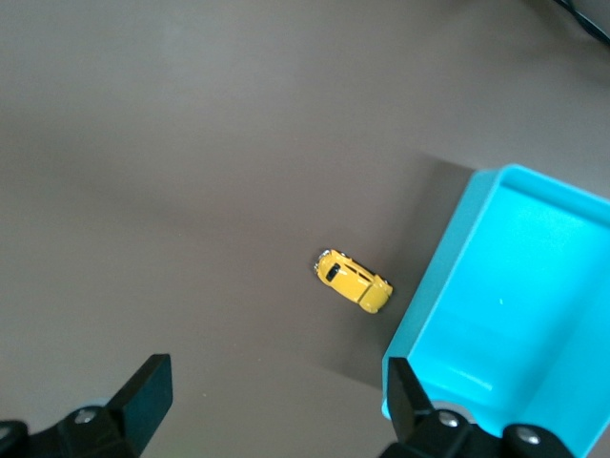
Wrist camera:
So is the point at column 57, row 417 further from the camera than 50 cm, would you say? (yes/no)
yes
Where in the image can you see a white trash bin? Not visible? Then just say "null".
null
Give the pixel coordinates of a turquoise bin. Not visible? Then just say "null".
column 534, row 285
Do you have the yellow beetle car in sight? (yes/no)
yes
The point at column 294, row 54 is less than 75 cm from camera, true? (yes/no)
yes
